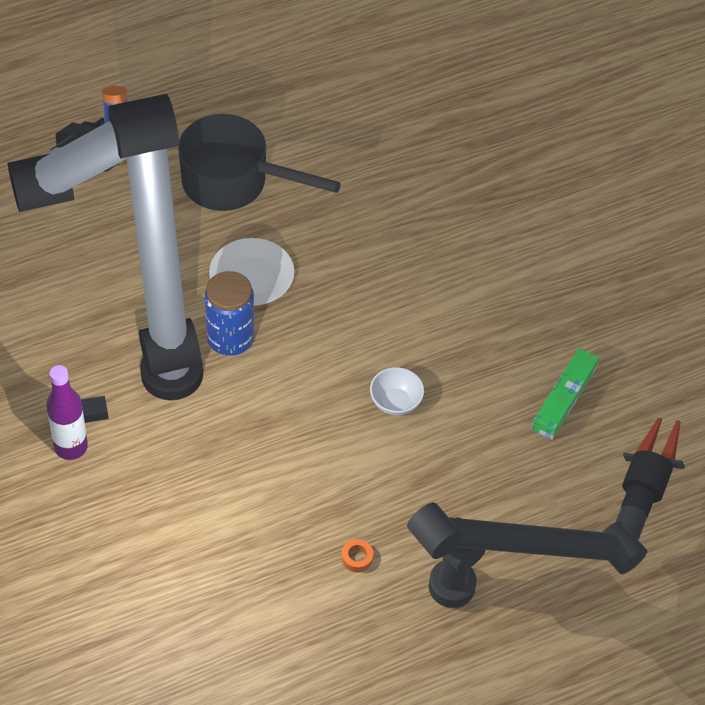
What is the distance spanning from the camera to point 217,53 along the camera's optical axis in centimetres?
383.6

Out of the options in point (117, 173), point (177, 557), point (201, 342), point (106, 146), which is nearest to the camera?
point (106, 146)

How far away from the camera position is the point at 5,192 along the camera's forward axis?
11.816 ft

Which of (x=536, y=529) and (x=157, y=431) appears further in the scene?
(x=157, y=431)

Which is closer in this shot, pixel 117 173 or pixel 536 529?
pixel 536 529

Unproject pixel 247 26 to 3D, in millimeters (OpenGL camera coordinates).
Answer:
(-221, 687, -3883)

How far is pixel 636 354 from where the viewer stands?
343.6 cm

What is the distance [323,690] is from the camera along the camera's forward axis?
3.03m

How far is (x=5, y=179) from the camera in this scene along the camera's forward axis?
11.879 feet

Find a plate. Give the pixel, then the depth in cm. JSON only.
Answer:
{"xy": [256, 266], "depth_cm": 351.5}

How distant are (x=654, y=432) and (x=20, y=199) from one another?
115.5cm

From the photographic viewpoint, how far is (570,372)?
336.2cm

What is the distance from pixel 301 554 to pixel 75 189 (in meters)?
0.92

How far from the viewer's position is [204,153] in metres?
3.67

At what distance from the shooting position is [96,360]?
338.3 cm

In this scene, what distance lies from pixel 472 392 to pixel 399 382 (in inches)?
5.35

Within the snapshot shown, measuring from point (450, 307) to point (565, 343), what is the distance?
0.741 ft

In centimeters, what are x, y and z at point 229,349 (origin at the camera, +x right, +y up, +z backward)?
(-22.6, 0.6, -337.6)

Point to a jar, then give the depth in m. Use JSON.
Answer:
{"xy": [229, 313], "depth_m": 3.288}
